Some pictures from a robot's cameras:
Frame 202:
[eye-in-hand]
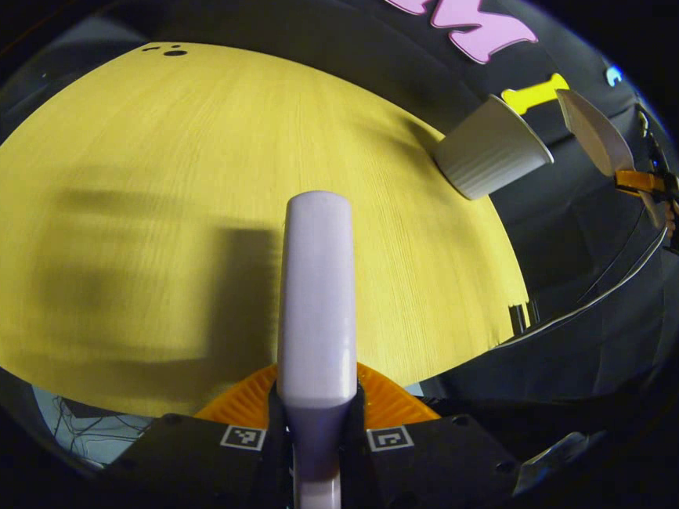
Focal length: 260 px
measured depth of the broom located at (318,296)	11 centimeters
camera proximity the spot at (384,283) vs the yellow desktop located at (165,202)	The yellow desktop located at (165,202)
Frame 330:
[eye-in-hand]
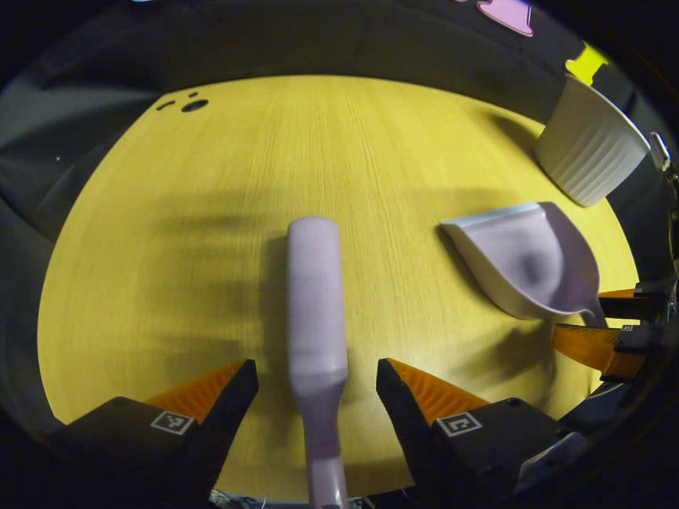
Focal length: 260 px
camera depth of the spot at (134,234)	18 centimeters
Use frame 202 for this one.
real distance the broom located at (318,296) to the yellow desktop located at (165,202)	14 centimeters
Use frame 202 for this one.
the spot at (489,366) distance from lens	69 centimeters
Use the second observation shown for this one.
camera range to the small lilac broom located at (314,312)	13 centimeters
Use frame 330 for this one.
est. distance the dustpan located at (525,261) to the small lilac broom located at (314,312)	24 centimeters
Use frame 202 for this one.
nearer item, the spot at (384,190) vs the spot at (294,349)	The spot at (294,349)
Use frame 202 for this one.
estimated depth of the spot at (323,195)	13 centimeters
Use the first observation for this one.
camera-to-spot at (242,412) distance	8 centimeters
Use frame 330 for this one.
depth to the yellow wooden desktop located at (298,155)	25 centimeters
